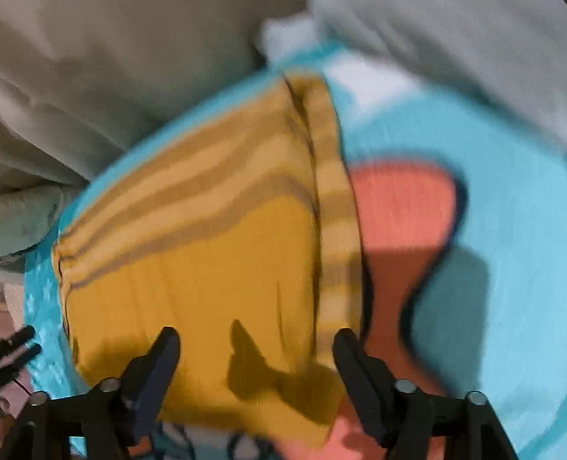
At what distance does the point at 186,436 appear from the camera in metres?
0.18

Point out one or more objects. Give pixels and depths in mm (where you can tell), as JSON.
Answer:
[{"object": "blanket", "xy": [523, 264]}, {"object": "beige sheet", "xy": [64, 68], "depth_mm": 180}]

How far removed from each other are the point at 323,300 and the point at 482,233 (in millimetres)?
112

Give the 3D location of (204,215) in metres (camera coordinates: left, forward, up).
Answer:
(0.064, 0.212, 0.013)

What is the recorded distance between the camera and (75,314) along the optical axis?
256mm

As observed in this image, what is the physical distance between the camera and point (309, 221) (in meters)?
0.17

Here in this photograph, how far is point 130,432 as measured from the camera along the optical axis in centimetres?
4.8

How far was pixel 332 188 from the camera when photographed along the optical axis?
0.18 meters

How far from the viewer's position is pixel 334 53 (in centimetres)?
20.9

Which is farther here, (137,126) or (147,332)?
(137,126)

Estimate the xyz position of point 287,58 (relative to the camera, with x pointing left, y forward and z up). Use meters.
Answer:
(-0.009, 0.243, 0.183)

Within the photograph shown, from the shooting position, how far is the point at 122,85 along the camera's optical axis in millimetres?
246

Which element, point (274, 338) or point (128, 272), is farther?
point (128, 272)

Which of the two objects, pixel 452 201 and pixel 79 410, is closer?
pixel 79 410

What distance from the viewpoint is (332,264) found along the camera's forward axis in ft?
0.54

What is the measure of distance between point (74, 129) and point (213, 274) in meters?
0.32

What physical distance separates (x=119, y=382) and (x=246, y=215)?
0.14m

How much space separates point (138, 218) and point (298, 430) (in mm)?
242
